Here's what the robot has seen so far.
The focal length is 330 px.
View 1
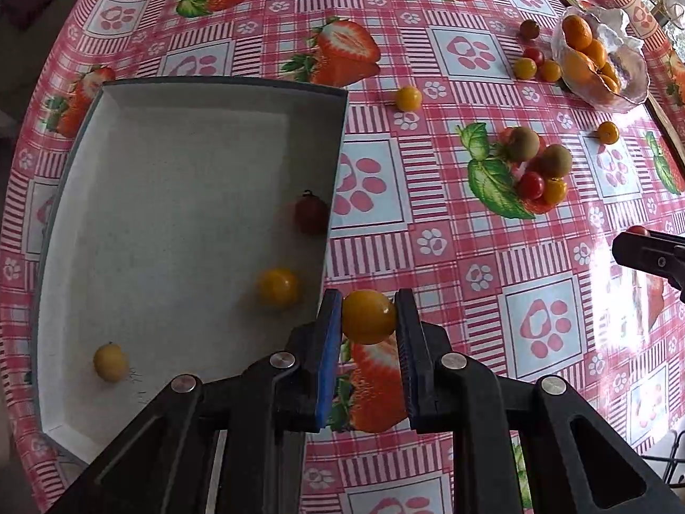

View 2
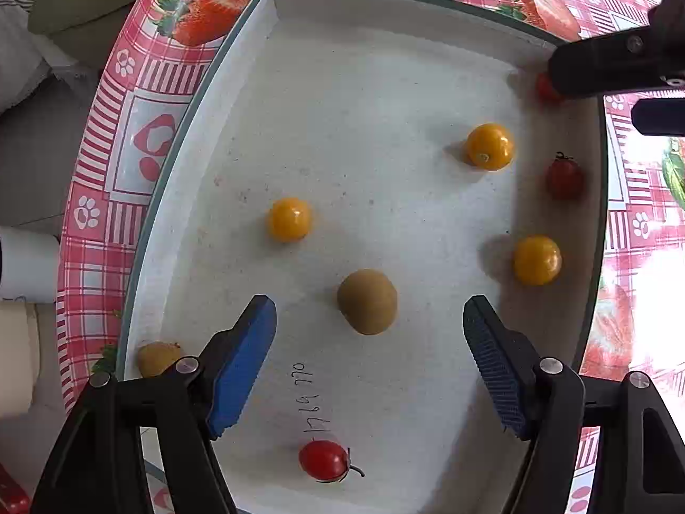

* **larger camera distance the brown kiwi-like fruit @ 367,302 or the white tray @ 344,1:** The white tray.
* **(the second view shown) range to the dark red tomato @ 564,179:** 0.150m.
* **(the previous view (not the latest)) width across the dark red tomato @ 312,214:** 0.022m.
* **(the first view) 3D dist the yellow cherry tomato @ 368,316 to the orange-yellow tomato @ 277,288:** 0.082m.
